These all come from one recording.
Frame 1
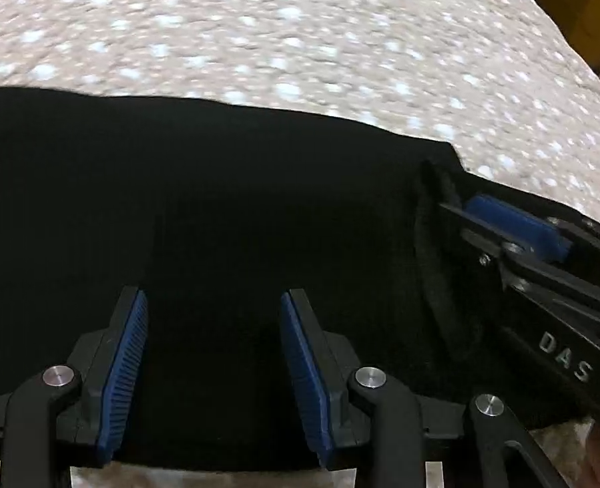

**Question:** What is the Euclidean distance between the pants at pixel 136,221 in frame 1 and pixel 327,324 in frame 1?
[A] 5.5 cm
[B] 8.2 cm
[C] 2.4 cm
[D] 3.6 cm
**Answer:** [B]

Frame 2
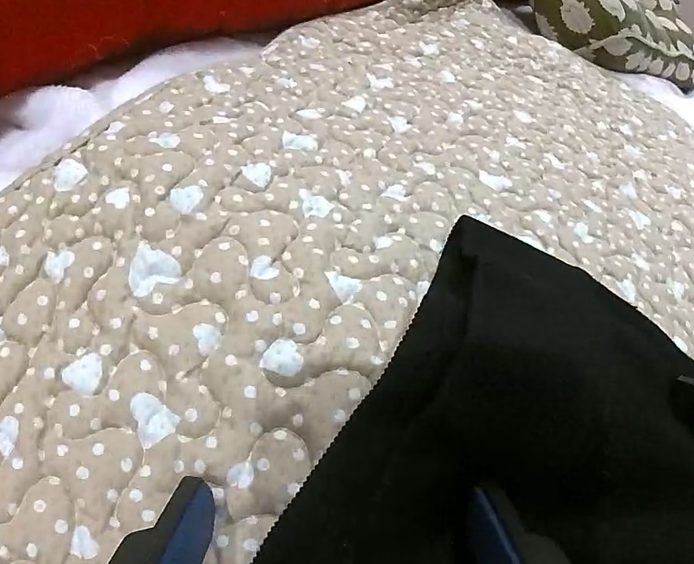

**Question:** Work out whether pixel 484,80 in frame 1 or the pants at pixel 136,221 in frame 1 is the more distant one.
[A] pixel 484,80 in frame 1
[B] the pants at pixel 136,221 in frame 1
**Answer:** [A]

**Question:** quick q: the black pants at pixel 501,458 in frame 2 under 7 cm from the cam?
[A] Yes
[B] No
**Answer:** [B]

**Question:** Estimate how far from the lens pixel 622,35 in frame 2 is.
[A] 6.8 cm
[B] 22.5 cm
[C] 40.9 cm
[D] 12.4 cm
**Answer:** [C]

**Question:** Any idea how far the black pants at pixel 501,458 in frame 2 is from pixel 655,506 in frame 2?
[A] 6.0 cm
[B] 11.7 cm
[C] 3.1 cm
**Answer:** [A]

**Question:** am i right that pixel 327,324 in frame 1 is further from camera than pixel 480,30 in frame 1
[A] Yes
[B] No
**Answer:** [B]

